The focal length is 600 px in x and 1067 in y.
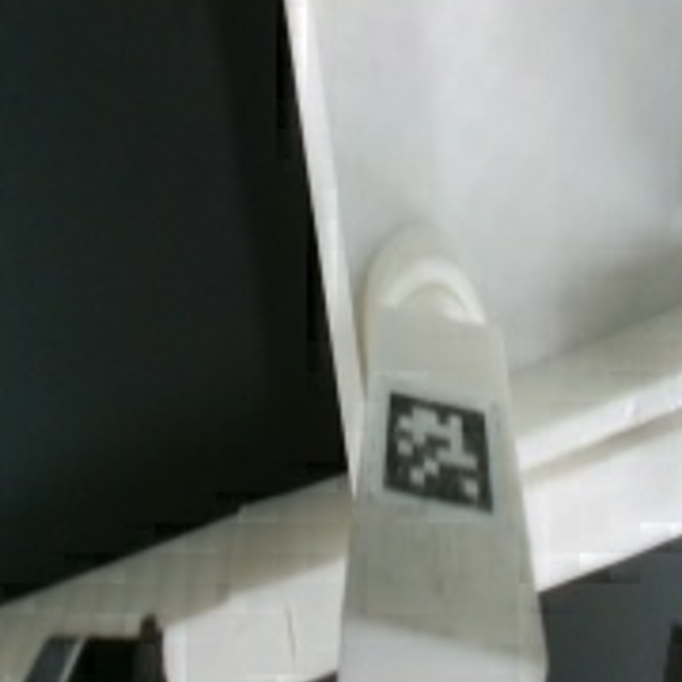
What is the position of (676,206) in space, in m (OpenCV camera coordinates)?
(0.105, -0.024, 0.184)

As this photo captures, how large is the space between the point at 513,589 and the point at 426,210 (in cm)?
9.6

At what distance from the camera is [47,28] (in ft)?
0.543

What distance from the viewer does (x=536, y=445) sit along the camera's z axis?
167mm

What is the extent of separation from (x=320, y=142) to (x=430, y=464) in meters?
0.059

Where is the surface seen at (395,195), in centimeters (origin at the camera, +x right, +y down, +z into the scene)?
(1.6, -2.4, 17.8)

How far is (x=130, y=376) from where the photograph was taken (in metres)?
0.184

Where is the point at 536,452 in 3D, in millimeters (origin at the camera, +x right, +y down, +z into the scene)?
(55, 18, 167)

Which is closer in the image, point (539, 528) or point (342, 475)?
point (539, 528)

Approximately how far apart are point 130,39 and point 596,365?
145mm

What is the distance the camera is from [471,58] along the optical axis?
172 millimetres

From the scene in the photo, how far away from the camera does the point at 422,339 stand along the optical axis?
13.5 centimetres

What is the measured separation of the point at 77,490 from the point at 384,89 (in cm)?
11.6

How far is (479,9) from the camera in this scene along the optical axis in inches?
6.68

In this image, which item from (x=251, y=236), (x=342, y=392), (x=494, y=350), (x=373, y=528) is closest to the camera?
(x=373, y=528)

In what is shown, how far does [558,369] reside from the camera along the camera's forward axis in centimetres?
18.6

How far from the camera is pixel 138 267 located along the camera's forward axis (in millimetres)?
179

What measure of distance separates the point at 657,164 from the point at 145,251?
0.155 metres

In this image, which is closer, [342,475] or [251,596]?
[251,596]

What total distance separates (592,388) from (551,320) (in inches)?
0.78

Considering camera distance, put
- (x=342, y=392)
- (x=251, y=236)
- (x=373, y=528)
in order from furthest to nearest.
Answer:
(x=251, y=236) > (x=342, y=392) > (x=373, y=528)

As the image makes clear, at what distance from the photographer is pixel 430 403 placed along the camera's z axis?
12.1 cm

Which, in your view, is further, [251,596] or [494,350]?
[251,596]
